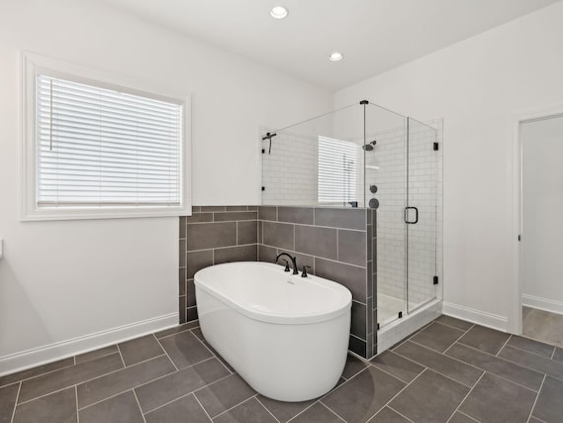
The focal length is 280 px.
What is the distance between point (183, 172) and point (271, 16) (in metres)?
1.59

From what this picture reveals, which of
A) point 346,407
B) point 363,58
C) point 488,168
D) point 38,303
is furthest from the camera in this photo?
point 363,58

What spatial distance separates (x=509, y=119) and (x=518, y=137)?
0.18 meters

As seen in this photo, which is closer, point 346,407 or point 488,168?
point 346,407

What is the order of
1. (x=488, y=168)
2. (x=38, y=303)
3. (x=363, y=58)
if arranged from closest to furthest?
(x=38, y=303) < (x=488, y=168) < (x=363, y=58)

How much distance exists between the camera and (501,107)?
252 centimetres

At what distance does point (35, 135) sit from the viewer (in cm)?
211

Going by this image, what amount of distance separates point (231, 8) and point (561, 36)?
2.68m

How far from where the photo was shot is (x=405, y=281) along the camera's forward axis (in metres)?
2.72

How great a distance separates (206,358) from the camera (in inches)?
87.1

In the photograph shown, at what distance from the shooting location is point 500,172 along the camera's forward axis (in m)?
2.54

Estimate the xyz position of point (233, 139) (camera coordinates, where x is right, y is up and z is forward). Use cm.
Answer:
(-52, 78, 308)

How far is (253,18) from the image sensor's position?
2.46 meters

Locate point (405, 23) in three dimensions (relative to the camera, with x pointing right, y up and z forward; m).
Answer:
(1.11, 1.68, 2.49)

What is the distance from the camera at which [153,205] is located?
2649 mm

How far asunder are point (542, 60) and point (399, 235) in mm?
1867

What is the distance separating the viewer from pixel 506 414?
1.55m

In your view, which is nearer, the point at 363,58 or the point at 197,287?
the point at 197,287

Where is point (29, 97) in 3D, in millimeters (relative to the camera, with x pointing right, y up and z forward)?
(-1786, 808, 2076)

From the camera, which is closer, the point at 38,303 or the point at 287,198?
the point at 38,303

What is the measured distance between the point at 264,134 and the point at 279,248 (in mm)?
1336

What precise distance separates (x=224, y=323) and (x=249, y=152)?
6.16 ft

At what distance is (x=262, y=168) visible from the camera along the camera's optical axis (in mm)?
3317
